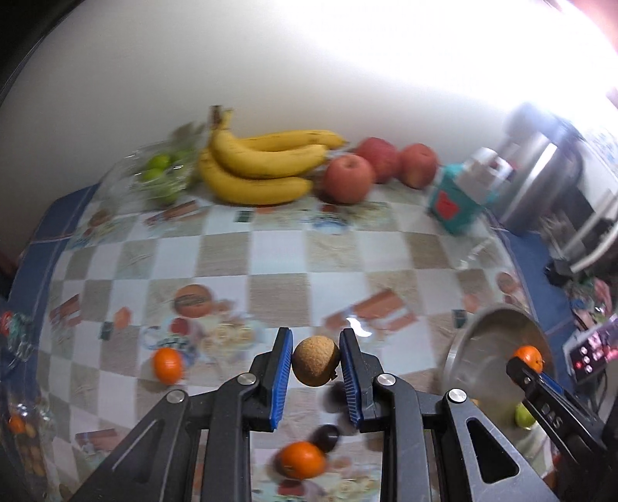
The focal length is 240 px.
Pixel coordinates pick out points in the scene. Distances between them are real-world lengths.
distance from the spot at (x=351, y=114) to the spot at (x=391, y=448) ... 0.43 meters
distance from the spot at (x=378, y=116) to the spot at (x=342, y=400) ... 0.43 meters
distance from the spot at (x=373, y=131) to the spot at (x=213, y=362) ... 0.43 meters
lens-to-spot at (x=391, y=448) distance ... 0.05 meters
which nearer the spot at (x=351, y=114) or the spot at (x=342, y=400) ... The spot at (x=342, y=400)
